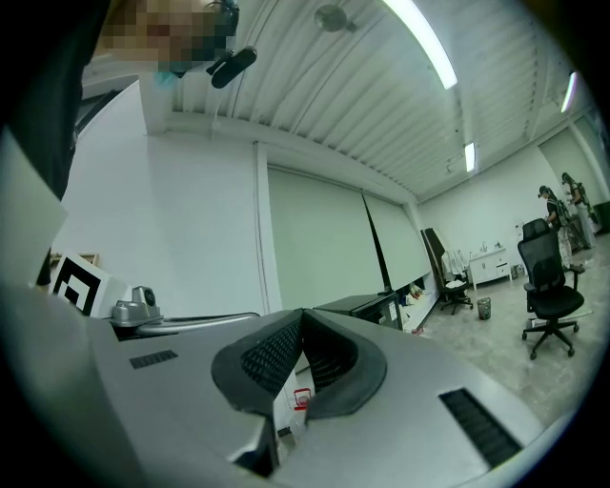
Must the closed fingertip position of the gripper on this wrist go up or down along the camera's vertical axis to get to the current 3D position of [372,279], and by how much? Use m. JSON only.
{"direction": "down", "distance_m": 0.478}

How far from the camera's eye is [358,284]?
1.676 meters

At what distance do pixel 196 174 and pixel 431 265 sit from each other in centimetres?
447.9

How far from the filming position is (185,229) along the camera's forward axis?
2.768 feet

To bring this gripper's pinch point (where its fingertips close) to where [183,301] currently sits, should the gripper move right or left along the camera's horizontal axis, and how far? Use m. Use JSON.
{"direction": "left", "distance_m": 0.763}

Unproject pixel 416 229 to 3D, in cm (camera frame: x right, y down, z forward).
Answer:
(283.4, -30.6, 316.0)

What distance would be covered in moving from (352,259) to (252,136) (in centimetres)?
183.7

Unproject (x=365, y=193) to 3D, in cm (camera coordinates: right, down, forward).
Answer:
(113.9, -91.6, 254.5)

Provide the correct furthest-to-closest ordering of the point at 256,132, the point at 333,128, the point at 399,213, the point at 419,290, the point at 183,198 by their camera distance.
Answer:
the point at 399,213 → the point at 419,290 → the point at 333,128 → the point at 256,132 → the point at 183,198

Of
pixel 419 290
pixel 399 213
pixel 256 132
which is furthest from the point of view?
pixel 399 213

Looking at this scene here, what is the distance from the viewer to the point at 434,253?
9.119ft

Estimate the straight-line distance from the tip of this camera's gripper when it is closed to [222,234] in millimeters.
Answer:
1061

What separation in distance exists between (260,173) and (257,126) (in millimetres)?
641

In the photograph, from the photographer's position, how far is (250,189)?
1.203m

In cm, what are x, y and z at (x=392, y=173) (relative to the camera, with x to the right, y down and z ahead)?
(182.8, -142.1, 261.1)

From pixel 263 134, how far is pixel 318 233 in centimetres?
126.6

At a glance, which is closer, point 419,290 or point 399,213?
point 419,290

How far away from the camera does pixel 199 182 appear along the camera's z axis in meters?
0.984

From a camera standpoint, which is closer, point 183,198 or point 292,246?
point 183,198

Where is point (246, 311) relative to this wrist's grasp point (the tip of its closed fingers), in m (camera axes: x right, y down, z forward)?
(-0.395, 0.424, 0.775)

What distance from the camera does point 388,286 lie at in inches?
76.71

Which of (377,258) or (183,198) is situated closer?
(183,198)

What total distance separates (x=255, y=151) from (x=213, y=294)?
4.622 ft

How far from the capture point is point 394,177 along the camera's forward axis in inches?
107.71

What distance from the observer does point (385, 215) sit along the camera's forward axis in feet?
8.769

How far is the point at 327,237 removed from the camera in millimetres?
1659

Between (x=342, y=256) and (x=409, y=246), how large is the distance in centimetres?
217.5
